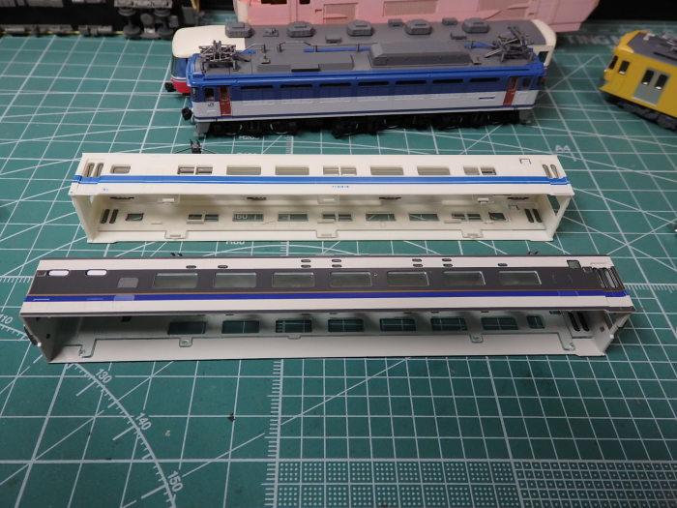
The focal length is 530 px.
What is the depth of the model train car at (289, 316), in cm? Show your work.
Opposite edges: (19, 309), (632, 309)
Real size ≈ 14.6 cm
Apparent size = 632 − 19 = 613 px
Depth = focal length × real size ÷ apparent size = 530 × 14.6 ÷ 613 = 12.6 cm
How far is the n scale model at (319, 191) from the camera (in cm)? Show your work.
Opposite edges: (72, 197), (572, 197)
Real size ≈ 14.4 cm
Apparent size = 572 − 72 = 500 px
Depth = focal length × real size ÷ apparent size = 530 × 14.4 ÷ 500 = 15.3 cm
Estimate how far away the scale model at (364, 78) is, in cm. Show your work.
Opposite edges: (170, 78), (546, 71)
Real size ≈ 13.2 cm
Apparent size = √((546 − 170)² + (78 − 71)²) = 376 px
Depth = focal length × real size ÷ apparent size = 530 × 13.2 ÷ 376 = 18.6 cm
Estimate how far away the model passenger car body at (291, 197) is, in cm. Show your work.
Opposite edges: (72, 197), (572, 197)
Real size ≈ 14.4 cm
Apparent size = 572 − 72 = 500 px
Depth = focal length × real size ÷ apparent size = 530 × 14.4 ÷ 500 = 15.3 cm
